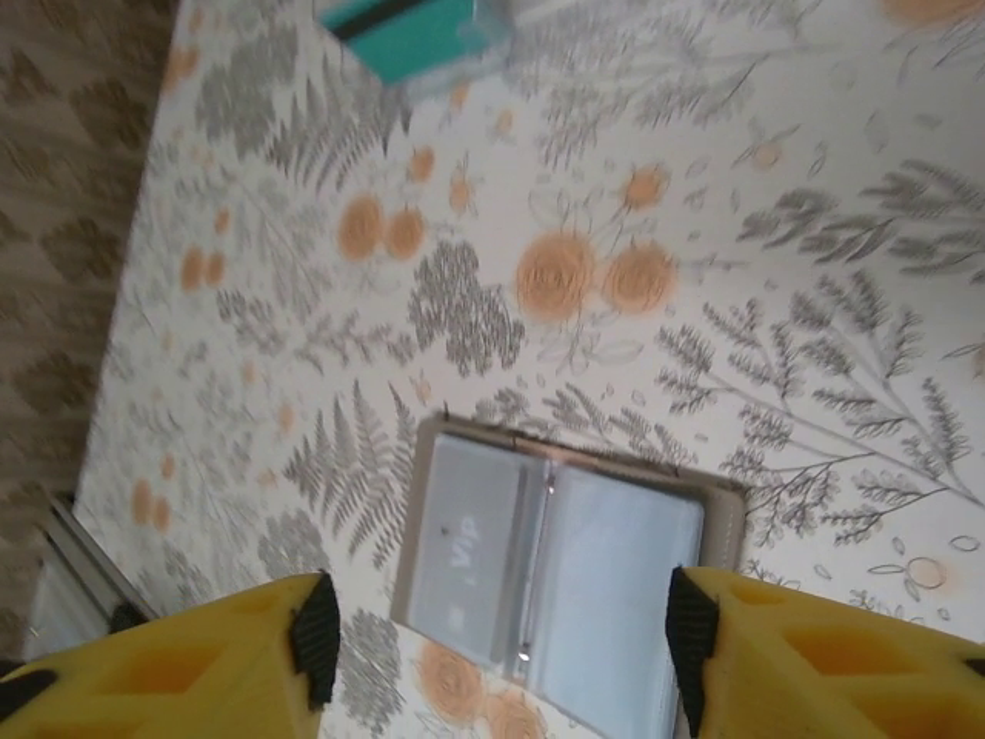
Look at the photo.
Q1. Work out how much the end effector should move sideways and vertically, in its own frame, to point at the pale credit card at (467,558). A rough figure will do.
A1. 14 mm left, then 121 mm down

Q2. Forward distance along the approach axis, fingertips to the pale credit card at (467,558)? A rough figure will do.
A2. 142 mm

